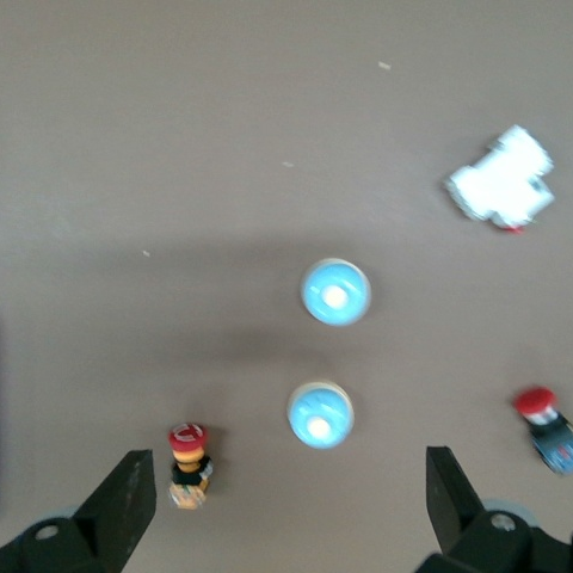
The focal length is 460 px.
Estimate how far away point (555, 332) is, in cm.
44.9
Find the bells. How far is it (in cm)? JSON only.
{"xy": [320, 414], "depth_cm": 43.9}
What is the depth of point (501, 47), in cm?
41.5
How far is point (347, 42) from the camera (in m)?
0.42
